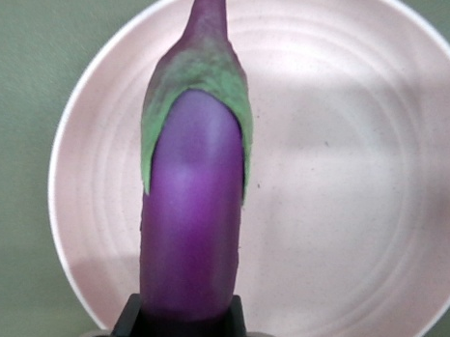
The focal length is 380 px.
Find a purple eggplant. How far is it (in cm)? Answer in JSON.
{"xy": [197, 115], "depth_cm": 10.3}
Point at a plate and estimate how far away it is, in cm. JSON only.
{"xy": [369, 207], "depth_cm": 18.4}
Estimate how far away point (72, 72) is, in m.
0.179
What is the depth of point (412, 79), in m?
0.163
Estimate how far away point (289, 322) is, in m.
0.199
